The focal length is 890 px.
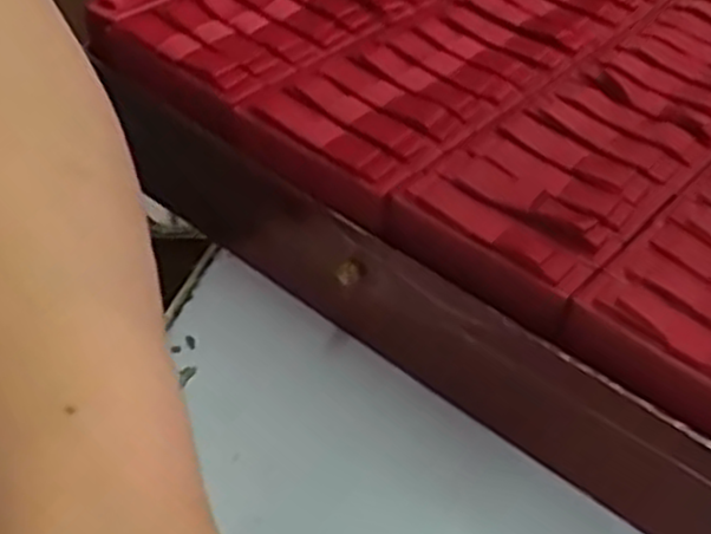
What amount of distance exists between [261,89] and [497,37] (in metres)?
0.132

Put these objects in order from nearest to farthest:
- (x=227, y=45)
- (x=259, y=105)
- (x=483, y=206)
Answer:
1. (x=483, y=206)
2. (x=259, y=105)
3. (x=227, y=45)

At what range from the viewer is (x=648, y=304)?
327mm

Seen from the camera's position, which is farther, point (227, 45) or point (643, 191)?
point (227, 45)

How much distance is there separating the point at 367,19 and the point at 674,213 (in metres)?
0.193

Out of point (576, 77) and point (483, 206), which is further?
point (576, 77)

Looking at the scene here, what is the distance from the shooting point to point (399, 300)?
0.400m

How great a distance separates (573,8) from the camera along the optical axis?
50.0cm

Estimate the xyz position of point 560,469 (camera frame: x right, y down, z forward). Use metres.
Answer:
(0.091, 0.090, 0.383)

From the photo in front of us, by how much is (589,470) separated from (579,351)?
64 millimetres

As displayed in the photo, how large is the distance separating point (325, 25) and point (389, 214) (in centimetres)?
13.6

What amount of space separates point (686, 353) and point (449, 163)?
135 mm

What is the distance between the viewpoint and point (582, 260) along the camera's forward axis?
348mm

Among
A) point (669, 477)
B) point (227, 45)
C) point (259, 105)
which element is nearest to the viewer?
point (669, 477)

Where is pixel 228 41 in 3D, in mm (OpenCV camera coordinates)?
(-61, -110, 453)

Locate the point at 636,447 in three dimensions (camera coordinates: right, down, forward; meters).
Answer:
(0.111, 0.071, 0.339)

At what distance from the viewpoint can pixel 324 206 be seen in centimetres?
39.9

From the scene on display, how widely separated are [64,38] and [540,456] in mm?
257

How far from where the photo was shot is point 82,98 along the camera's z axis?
24.5 cm

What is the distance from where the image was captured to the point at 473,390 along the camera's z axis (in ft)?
1.311

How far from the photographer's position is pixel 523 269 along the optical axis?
1.134ft

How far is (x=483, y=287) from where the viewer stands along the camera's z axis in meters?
0.360

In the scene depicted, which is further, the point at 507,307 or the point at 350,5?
the point at 350,5
